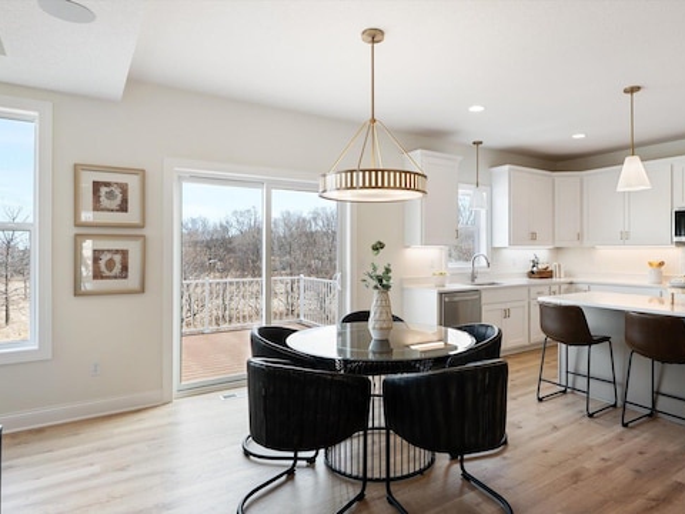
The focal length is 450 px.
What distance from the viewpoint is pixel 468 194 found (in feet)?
19.5

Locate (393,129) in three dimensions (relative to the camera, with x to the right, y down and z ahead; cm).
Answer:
(60, -148, 516)

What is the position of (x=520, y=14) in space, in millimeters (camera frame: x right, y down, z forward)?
(1059, -1438, 2579)

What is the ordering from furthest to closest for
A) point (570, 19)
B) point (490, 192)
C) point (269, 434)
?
point (490, 192), point (570, 19), point (269, 434)

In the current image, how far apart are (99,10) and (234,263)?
2.45 m

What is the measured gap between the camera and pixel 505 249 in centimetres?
621

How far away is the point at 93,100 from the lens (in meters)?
3.75

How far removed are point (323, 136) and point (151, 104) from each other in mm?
1610

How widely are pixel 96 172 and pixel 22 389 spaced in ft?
5.63

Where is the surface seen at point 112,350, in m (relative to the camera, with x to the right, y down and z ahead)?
(-1.86, 0.76, 3.87)

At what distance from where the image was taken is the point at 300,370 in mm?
2180

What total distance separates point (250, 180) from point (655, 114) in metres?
4.21

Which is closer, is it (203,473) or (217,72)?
(203,473)

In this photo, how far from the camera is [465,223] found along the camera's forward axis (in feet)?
19.6

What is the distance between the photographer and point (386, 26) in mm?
2791

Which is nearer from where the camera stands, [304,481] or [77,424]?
[304,481]

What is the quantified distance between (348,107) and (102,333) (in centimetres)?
294

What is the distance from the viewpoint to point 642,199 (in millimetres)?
5491

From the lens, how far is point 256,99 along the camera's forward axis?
4237 millimetres

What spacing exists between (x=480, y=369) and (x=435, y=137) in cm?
402

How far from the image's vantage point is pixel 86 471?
2.86 m

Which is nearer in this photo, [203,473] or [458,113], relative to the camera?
[203,473]

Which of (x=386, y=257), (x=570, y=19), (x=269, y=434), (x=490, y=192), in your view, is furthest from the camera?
(x=490, y=192)
